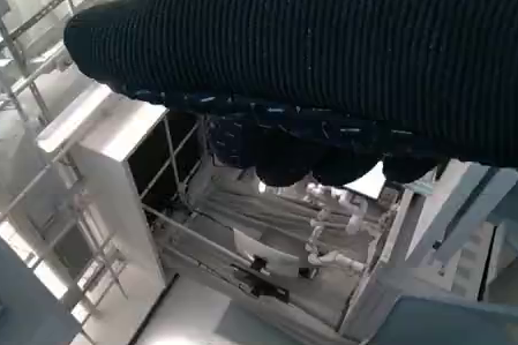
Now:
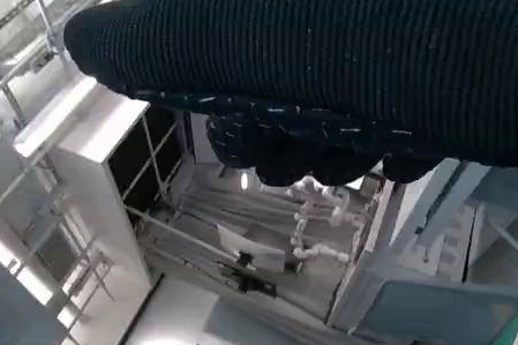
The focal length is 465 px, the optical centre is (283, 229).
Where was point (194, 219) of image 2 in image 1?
[210, 221]
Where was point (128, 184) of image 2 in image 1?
[147, 183]
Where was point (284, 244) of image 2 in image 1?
[299, 249]
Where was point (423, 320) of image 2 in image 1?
[438, 337]
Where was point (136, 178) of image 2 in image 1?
[155, 177]
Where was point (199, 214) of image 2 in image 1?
[215, 215]
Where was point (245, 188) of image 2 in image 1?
[262, 192]
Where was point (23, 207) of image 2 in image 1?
[43, 202]
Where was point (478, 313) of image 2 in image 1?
[494, 333]
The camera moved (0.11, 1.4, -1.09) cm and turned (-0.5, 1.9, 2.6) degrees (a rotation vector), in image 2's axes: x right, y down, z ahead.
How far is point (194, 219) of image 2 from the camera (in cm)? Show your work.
In image 1: (210, 221)
Lens distortion: small
Corrected for the turn = (210, 221) rotated by (0.5, -1.9, -2.6) degrees = (194, 221)
Disparity in y = 221 - 219 = 2 px, too small to triangulate
Depth by eye ≈ 458.8 cm
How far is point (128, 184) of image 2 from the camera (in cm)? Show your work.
In image 1: (147, 183)
Lens distortion: small
Corrected for the turn = (147, 183) rotated by (0.5, -1.9, -2.6) degrees = (128, 185)
Disparity in y = 185 - 184 = 1 px, too small to triangulate
Depth by eye ≈ 394.1 cm
